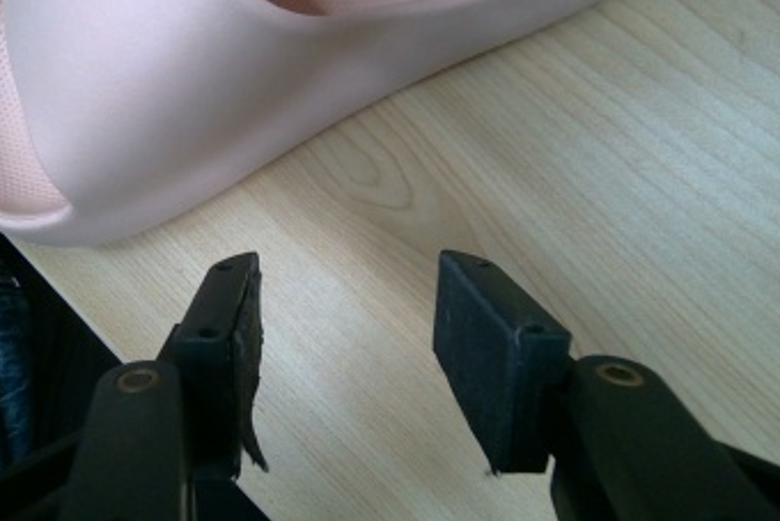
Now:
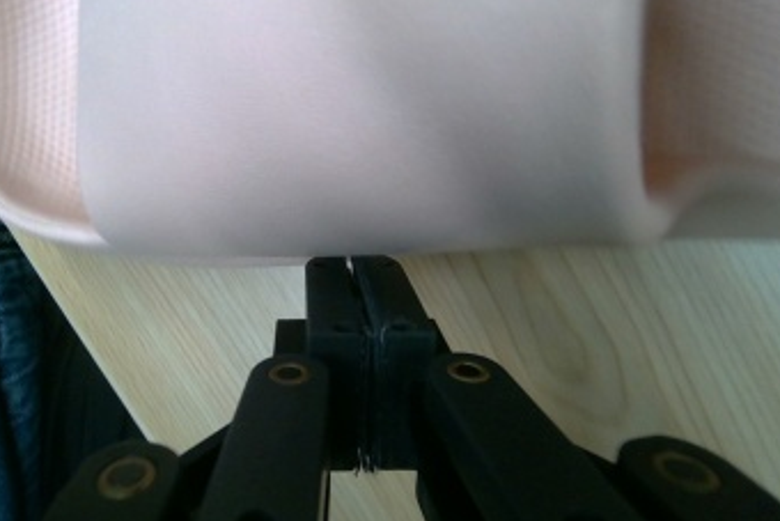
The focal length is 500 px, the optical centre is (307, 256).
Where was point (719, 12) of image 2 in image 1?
out of view
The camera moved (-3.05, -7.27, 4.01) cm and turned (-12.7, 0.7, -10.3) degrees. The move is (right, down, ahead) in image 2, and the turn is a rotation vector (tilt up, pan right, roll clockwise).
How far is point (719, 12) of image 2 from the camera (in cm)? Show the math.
In image 1: out of view, so can't triangulate
Depth ≈ 8.0 cm
